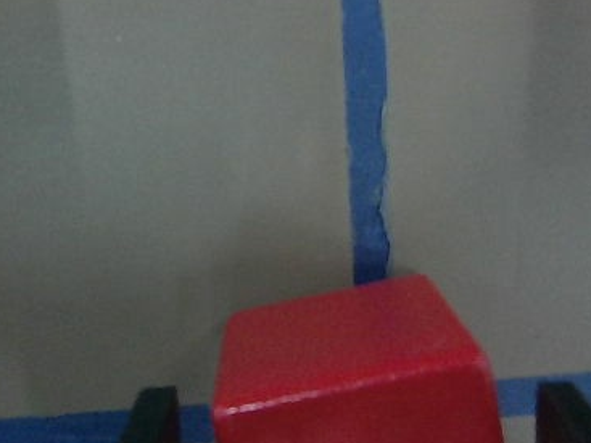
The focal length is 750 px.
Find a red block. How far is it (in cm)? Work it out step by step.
Pixel: (358, 409)
Edge pixels: (215, 437), (495, 399)
Size in the image = √((495 − 215)² + (437 − 399)²) = 283 px
Actual size ≈ 5.0 cm
Depth = focal length × actual size / size in the image = 750 × 5.0 / 283 = 13.3 cm
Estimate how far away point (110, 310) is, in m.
0.176
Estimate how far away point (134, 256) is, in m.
0.175
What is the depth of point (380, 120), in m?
0.173
